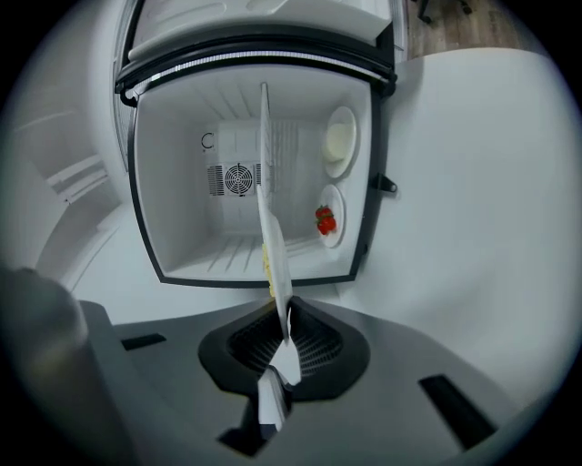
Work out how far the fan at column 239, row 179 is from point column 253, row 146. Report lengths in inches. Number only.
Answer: 4.0
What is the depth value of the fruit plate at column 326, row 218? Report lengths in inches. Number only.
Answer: 12.3
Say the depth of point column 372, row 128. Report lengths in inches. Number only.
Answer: 7.0
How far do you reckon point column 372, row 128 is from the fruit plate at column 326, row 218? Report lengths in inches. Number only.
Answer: 8.0
